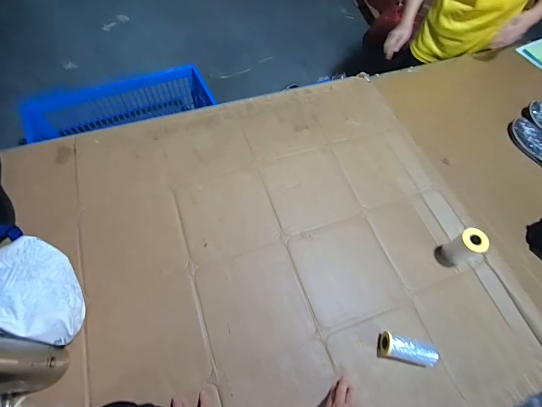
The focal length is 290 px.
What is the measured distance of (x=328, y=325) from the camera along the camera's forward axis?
0.66 meters

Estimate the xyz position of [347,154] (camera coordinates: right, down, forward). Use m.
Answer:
(0.235, -0.149, 0.876)

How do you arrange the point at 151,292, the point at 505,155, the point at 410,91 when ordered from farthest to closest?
1. the point at 410,91
2. the point at 505,155
3. the point at 151,292

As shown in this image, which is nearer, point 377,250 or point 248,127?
point 377,250

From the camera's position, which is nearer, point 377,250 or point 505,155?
point 377,250

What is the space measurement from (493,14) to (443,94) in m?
0.37

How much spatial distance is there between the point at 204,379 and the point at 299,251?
348mm

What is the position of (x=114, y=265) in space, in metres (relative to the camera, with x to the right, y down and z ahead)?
(-0.372, 0.147, 0.686)

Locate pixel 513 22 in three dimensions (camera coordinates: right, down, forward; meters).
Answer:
(0.840, -0.626, 0.989)

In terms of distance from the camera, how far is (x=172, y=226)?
733 mm

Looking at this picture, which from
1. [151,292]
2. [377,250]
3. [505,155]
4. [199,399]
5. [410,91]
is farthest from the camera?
[410,91]

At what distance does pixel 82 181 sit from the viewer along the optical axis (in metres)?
0.78

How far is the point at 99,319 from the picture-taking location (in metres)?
0.63

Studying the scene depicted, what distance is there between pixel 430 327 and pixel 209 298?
1.678ft

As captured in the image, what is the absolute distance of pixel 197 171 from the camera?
81.6 centimetres

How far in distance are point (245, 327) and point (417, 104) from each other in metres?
0.88

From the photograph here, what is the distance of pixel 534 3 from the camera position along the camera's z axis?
3.479 ft

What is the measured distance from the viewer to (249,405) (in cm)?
57.4

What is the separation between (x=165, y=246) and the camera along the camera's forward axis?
28.00 inches

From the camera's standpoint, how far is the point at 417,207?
0.81 meters

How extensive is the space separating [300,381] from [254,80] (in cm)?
213.0

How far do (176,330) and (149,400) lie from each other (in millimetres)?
130

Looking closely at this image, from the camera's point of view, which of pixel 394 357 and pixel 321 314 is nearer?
pixel 394 357
